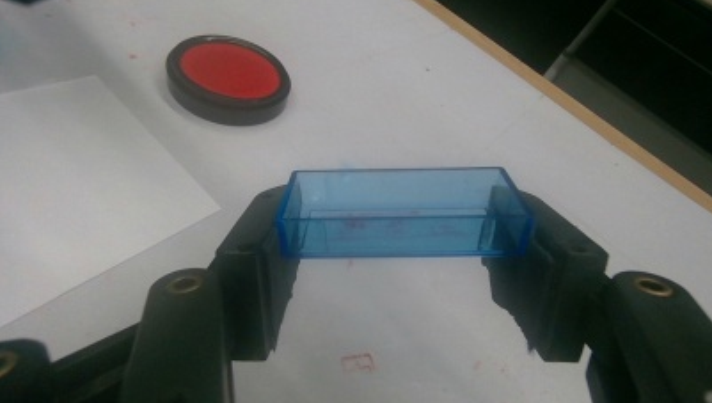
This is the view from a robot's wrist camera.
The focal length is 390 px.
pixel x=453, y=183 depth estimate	0.083 meters
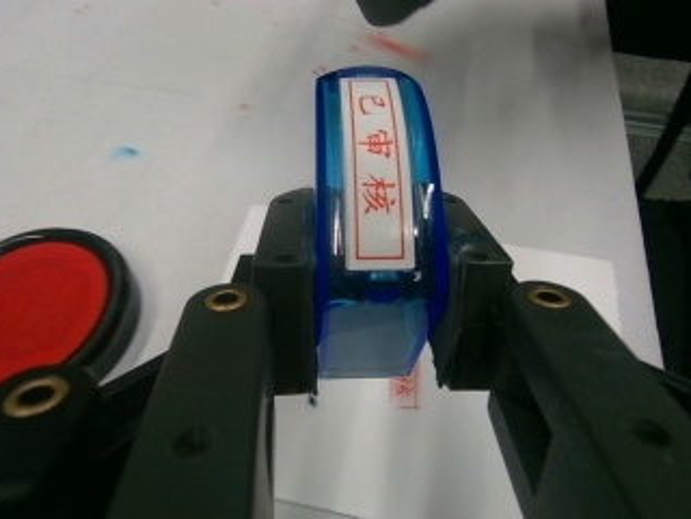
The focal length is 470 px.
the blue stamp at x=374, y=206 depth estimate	0.092 meters
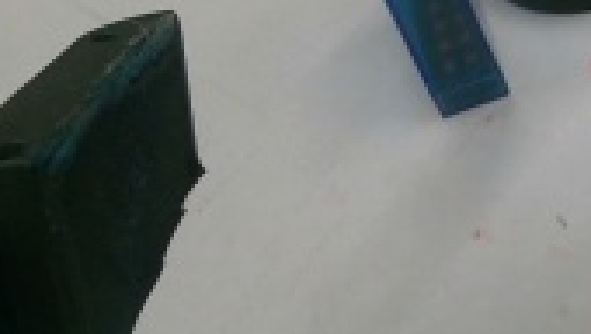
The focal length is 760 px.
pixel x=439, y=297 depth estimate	0.188 meters
